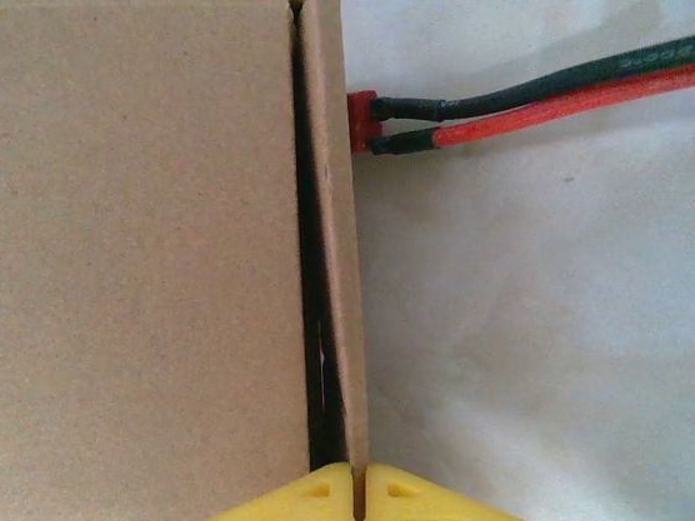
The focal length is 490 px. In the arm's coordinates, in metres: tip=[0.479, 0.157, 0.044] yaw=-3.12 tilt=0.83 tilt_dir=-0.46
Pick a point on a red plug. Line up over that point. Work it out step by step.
Red plug: pixel (365, 128)
Where the gripper would land: (450, 445)
Offset right in the image ≈ -0.018 m
Offset up in the image ≈ 0.074 m
Image right, in the arm's axes = (cos(yaw), sin(yaw)) = (cos(-3.12), sin(-3.12)) = (-1.000, -0.022)
Image up, in the arm's axes = (-sin(yaw), cos(yaw)) = (0.022, -1.000)
Move = offset right * image right + offset up * image up = -0.018 * (-1.000, -0.022) + 0.074 * (0.022, -1.000) = (0.020, -0.074) m
Goal = tip + move = (0.479, 0.157) + (0.020, -0.074) = (0.499, 0.083) m
Length of the move = sqrt(0.020^2 + (-0.074)^2) = 0.077 m
Lined up already (within 0.02 m)? 0.077 >= 0.02, so no
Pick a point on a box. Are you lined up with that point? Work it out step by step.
Box: pixel (160, 309)
Where the gripper would land: (450, 445)
Offset right in the image ≈ -0.027 m
Offset up in the image ≈ 0.035 m
Image right, in the arm's axes = (cos(yaw), sin(yaw)) = (cos(-3.12), sin(-3.12)) = (-1.000, -0.022)
Image up, in the arm's axes = (-sin(yaw), cos(yaw)) = (0.022, -1.000)
Move = offset right * image right + offset up * image up = -0.027 * (-1.000, -0.022) + 0.035 * (0.022, -1.000) = (0.028, -0.034) m
Goal = tip + move = (0.479, 0.157) + (0.028, -0.034) = (0.507, 0.123) m
Length of the move = sqrt(0.028^2 + (-0.034)^2) = 0.044 m
Lined up (within 0.02 m)? 0.044 >= 0.02, so no
